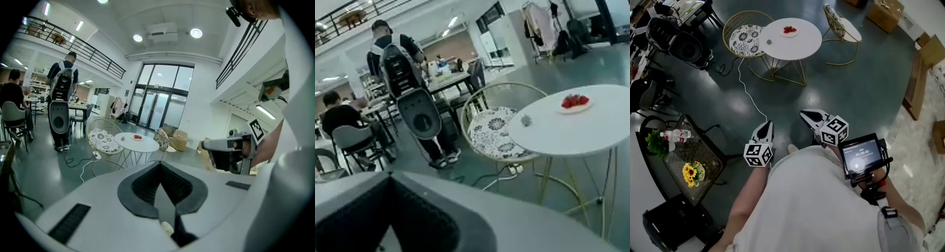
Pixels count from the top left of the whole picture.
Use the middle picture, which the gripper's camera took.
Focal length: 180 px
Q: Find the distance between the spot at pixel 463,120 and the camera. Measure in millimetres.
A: About 1100 mm
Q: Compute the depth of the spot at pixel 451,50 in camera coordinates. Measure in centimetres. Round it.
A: About 561 cm
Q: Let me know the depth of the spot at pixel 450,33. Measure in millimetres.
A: About 5481 mm
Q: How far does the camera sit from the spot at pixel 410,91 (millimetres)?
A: About 1545 mm
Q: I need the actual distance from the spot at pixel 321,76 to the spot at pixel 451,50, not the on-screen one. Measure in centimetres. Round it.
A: About 424 cm
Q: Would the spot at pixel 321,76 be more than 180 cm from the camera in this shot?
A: Yes
